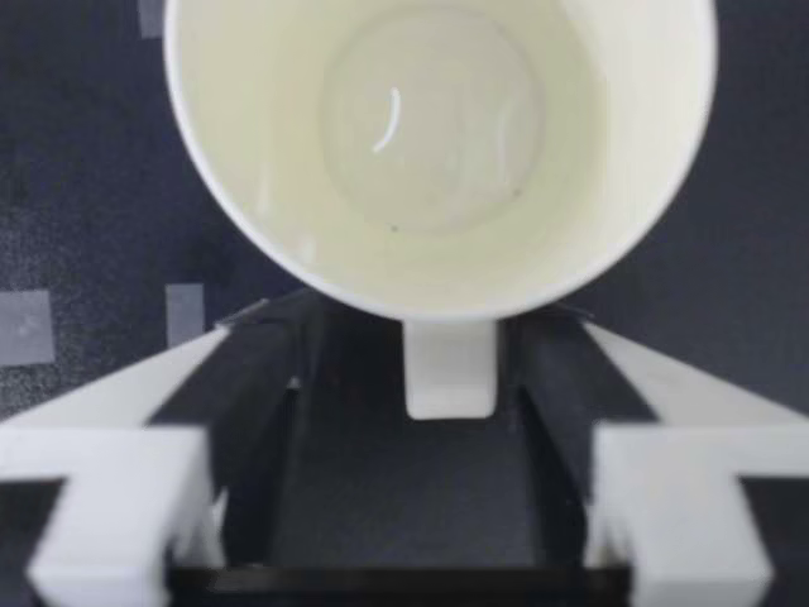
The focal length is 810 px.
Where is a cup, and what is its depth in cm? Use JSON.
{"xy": [445, 161], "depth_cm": 20.1}
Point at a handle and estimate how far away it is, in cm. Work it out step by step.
Location: (450, 359)
Endpoints: (405, 371), (496, 369)
Span in the image = sqrt((496 - 405)^2 + (371 - 369)^2) = 91 px
True span: about 1.5 cm
Distance = focal length * true span / span in the image = 810 * 1.5 / 91 = 13.4 cm
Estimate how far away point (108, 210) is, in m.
0.204
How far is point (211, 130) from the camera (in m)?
0.122
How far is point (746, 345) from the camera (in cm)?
20.6
